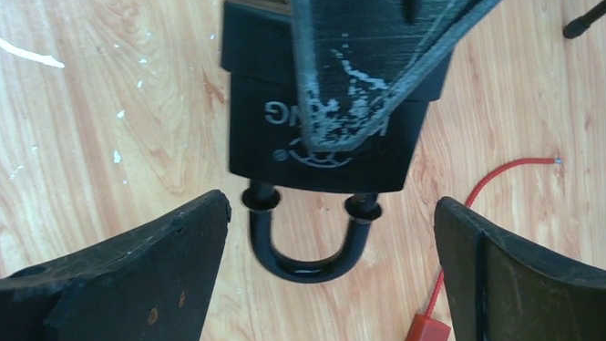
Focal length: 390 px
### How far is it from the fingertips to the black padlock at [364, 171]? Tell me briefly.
Something like 4.6 cm.

